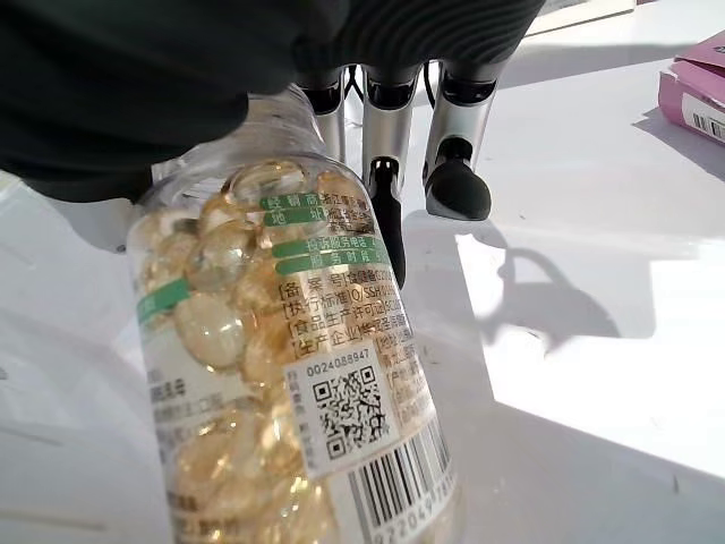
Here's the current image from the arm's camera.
* **Euclidean the bottle @ (283, 385)–the spot at (324, 525):** 2.6 centimetres.
* **depth of the spot at (262, 382):** 6.9 centimetres.
* **estimated depth of the bottle @ (283, 385):** 6.9 centimetres.
* **camera-to-spot at (333, 499) distance:** 6.6 centimetres.
* **camera-to-spot at (254, 288) distance:** 7.1 centimetres.
* **estimated depth of the spot at (224, 422):** 6.7 centimetres.
* **range to the spot at (253, 296):** 7.1 centimetres.
* **range to the spot at (324, 525):** 6.5 centimetres.
